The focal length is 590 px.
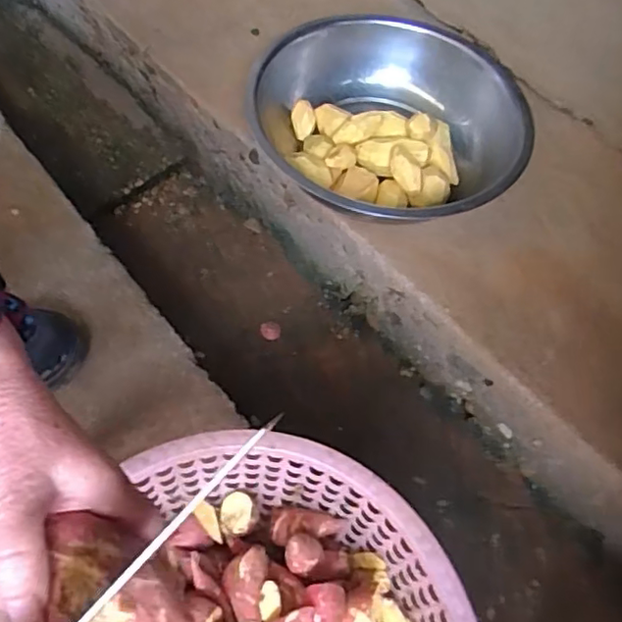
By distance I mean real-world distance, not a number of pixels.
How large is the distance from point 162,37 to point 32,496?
0.865m

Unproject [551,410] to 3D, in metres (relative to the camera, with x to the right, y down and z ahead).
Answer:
(0.276, 0.110, 0.691)

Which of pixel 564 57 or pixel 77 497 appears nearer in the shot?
pixel 77 497

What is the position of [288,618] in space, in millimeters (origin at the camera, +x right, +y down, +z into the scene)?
(-17, 239, 503)

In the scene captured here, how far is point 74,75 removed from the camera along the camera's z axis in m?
1.039

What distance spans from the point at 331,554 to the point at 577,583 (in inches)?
14.10

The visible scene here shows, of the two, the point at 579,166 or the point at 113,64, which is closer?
the point at 579,166

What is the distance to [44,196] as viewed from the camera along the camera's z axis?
77.4 centimetres

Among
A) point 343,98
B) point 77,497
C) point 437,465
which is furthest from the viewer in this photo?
point 343,98

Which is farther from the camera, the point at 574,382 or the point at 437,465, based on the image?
the point at 437,465

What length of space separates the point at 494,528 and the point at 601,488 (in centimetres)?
14.0

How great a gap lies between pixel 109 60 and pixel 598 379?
3.064 ft

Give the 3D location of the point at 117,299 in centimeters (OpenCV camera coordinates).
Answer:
(-23.6, -1.7, 72.2)

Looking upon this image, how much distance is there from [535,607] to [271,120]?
2.304 ft

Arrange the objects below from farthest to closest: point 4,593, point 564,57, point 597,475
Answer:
point 564,57, point 597,475, point 4,593

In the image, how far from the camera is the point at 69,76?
103.8 centimetres

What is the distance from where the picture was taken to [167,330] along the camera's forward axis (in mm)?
710

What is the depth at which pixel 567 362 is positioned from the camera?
716 millimetres

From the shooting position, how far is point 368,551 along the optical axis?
573 mm

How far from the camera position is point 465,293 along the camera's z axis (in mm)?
745

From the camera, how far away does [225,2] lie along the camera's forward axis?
3.160ft

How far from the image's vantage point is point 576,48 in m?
1.007

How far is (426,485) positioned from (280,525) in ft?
0.866
